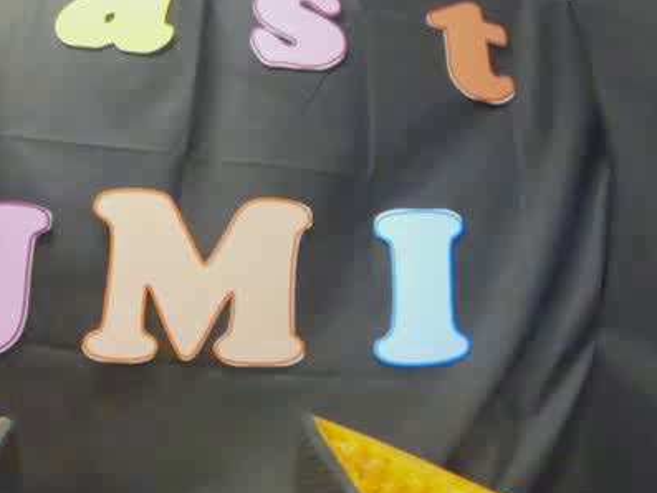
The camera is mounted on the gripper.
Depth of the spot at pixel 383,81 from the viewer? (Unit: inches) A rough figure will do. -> 43 inches
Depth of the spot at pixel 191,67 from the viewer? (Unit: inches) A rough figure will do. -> 40 inches
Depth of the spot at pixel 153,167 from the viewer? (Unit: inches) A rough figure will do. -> 37 inches
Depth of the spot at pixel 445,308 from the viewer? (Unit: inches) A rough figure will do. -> 39 inches
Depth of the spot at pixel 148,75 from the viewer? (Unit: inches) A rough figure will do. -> 39 inches
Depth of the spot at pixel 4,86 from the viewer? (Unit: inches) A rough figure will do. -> 36 inches
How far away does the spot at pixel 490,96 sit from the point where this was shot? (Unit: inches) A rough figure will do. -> 46 inches
